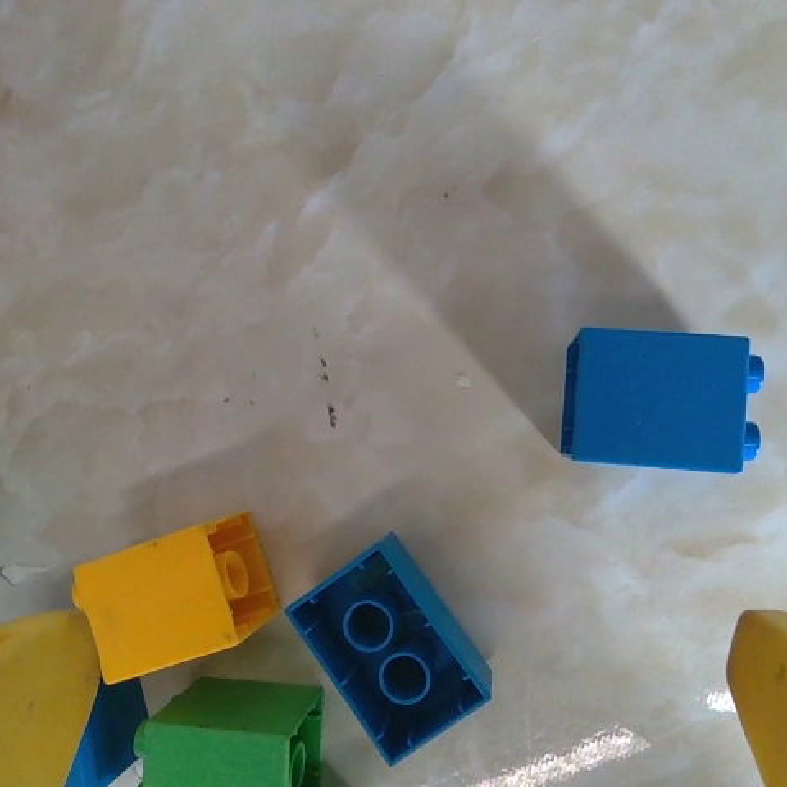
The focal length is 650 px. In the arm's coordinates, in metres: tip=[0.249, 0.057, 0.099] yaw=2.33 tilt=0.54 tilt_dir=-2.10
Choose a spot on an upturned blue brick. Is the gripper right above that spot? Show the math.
Upturned blue brick: at (386, 648)
Going straight down, the gripper lands at: (465, 543)
Gap right in the picture ~ -0.019 m
Gap up in the picture ~ -0.025 m
Picture right, in the arm's axes = (cos(yaw), sin(yaw)) = (cos(2.33), sin(2.33)) = (-0.688, 0.725)
Picture up, in the arm's axes = (-sin(yaw), cos(yaw)) = (-0.725, -0.688)
Move = gap right * picture right + gap up * picture up = -0.019 * (-0.688, 0.725) + (-0.025) * (-0.725, -0.688) = (0.031, 0.003) m
Target = tip + move = (0.249, 0.057) + (0.031, 0.003) = (0.280, 0.060) m
Distance to move = sqrt(0.031**2 + 0.003**2) = 0.031 m
Lined up (within 0.02 m)? 0.031 >= 0.02, so no
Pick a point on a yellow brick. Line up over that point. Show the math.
Yellow brick: at (172, 595)
Going straight down, the gripper lands at: (465, 543)
Gap right in the picture ~ -0.071 m
Gap up in the picture ~ -0.010 m
Picture right, in the arm's axes = (cos(yaw), sin(yaw)) = (cos(2.33), sin(2.33)) = (-0.688, 0.725)
Picture up, in the arm's axes = (-sin(yaw), cos(yaw)) = (-0.725, -0.688)
Move = gap right * picture right + gap up * picture up = -0.071 * (-0.688, 0.725) + (-0.010) * (-0.725, -0.688) = (0.056, -0.045) m
Target = tip + move = (0.249, 0.057) + (0.056, -0.045) = (0.305, 0.012) m
Distance to move = sqrt(0.056**2 + (-0.045)**2) = 0.072 m
Lined up before the move (within 0.02 m)? 0.072 >= 0.02, so no
